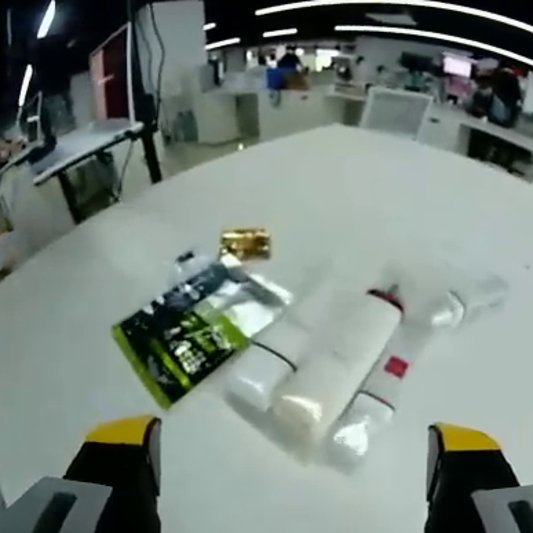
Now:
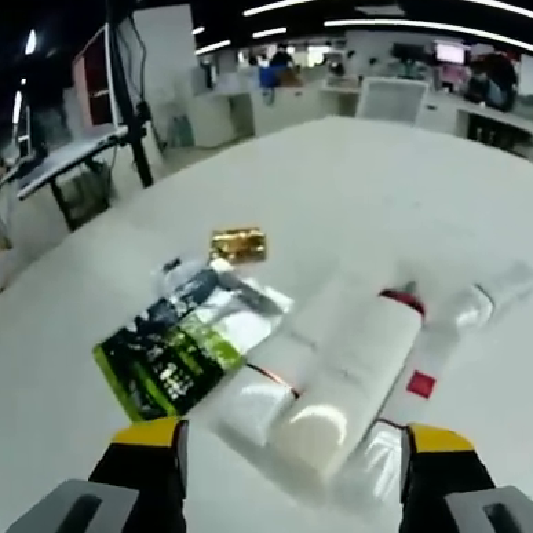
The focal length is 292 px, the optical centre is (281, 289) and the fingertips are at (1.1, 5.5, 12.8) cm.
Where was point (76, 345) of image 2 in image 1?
[94, 324]
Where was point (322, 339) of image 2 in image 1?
[317, 326]
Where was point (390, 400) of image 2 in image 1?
[370, 377]
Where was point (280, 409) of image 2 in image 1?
[280, 381]
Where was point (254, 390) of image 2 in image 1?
[258, 365]
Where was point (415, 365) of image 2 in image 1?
[392, 352]
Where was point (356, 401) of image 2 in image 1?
[342, 376]
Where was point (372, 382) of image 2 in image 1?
[355, 362]
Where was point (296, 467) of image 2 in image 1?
[292, 429]
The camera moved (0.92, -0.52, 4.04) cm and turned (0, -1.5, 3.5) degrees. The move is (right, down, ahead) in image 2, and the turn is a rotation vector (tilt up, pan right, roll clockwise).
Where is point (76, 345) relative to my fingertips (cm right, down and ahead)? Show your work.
In image 1: (94, 324)
Lens distortion: too large to triangulate
Depth by eye ≈ 23.5 cm
Right of the camera ≈ -20.6 cm
Down from the camera ≈ 5.6 cm
From the fingertips = (right, down, depth) - fingertips = (-20.6, 5.6, 23.5) - (1.1, 5.5, 12.8) = (-21.7, 0.1, 10.7) cm
Would closing now pinch that exact spot? no
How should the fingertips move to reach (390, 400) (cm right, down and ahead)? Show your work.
In image 1: (370, 377)
Lens distortion: too large to triangulate
Depth by eye ≈ 14.3 cm
Right of the camera ≈ 5.9 cm
Down from the camera ≈ 6.0 cm
From the fingertips = (right, down, depth) - fingertips = (5.9, 6.0, 14.3) - (1.1, 5.5, 12.8) = (4.8, 0.5, 1.5) cm
Would closing now pinch that exact spot? no
